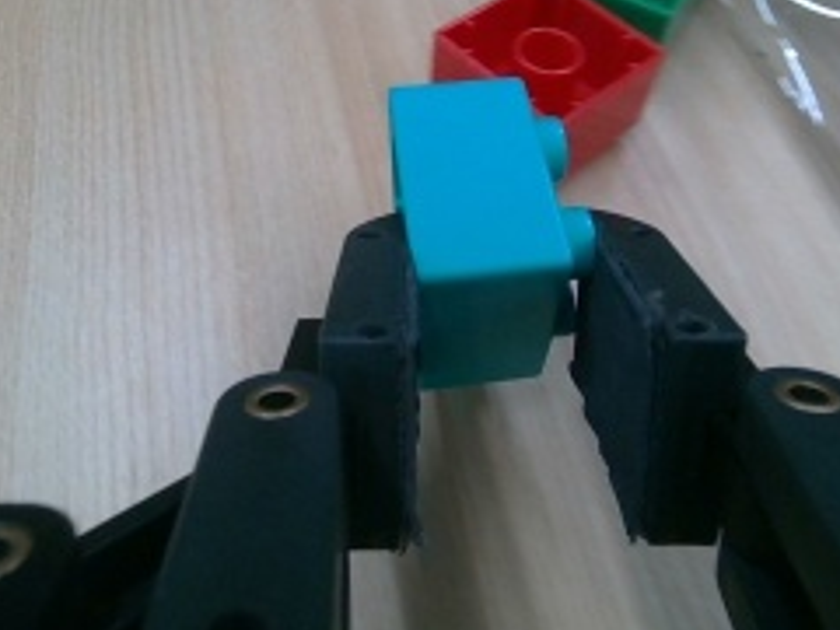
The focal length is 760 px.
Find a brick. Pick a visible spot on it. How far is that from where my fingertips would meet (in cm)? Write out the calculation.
Where the fingertips would meet: pixel (496, 279), depth ~ 11.2 cm
Brick: pixel (477, 229), depth ~ 8.6 cm
Forward = object depth - fingertip depth = 8.6 - 11.2 = -2.6 cm
Right of the fingertips ~ -0.4 cm
Down from the fingertips ~ -0.8 cm
Distance = sqrt(forward**2 + right**2 + down**2) = sqrt((-2.6)**2 + (-0.4)**2 + (-0.8)**2) = 2.7 cm
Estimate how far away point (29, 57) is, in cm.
16.4
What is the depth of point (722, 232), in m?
0.15
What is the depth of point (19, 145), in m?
0.15
